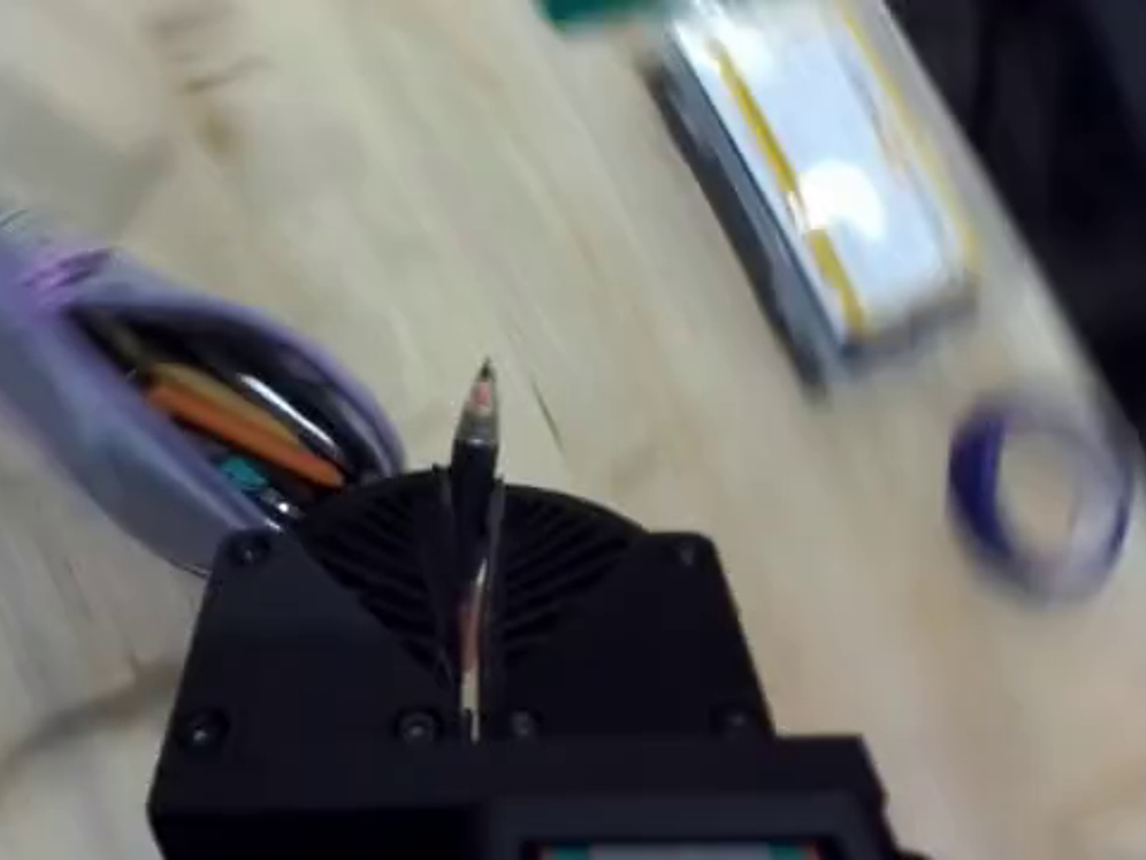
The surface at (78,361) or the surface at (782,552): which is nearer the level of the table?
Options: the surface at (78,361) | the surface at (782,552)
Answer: the surface at (782,552)
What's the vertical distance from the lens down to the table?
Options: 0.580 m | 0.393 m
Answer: 0.393 m
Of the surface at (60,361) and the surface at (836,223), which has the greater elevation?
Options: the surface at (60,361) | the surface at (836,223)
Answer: the surface at (60,361)
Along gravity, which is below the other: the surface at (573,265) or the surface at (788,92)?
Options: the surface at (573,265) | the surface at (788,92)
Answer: the surface at (573,265)
